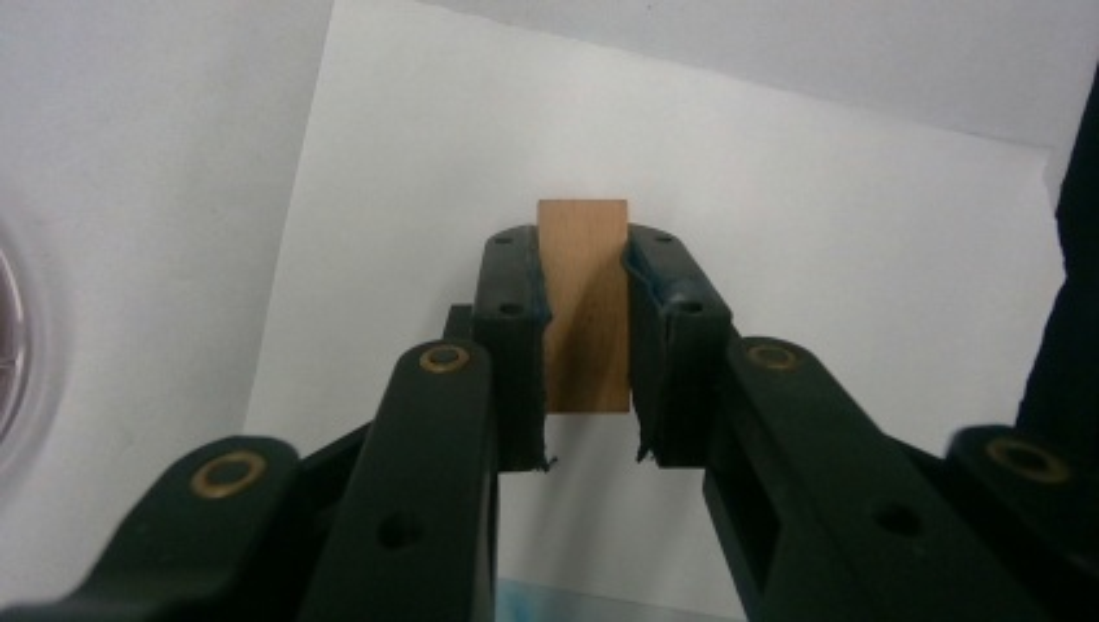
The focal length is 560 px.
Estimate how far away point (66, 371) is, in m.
0.111
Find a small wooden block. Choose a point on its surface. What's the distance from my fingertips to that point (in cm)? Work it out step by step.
Where the fingertips would meet: at (574, 287), depth ~ 10.8 cm
Small wooden block: at (581, 226), depth ~ 10.0 cm
Ahead = object depth - fingertip depth = 10.0 - 10.8 = -0.8 cm
Right of the fingertips ~ 0.1 cm
Down from the fingertips ~ -1.0 cm
Distance = sqrt(ahead**2 + right**2 + down**2) = sqrt((-0.8)**2 + 0.1**2 + (-1.0)**2) = 1.3 cm
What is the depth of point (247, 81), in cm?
11.3
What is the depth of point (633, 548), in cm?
11.6
